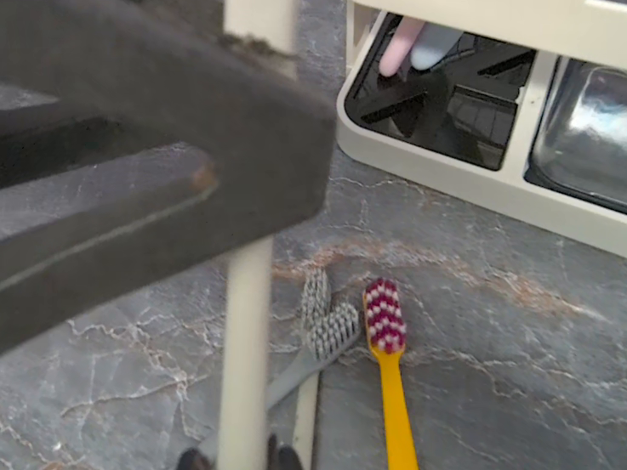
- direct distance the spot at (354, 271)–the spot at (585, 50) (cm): 10.6
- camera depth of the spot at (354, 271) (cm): 22.8
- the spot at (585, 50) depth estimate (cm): 16.0
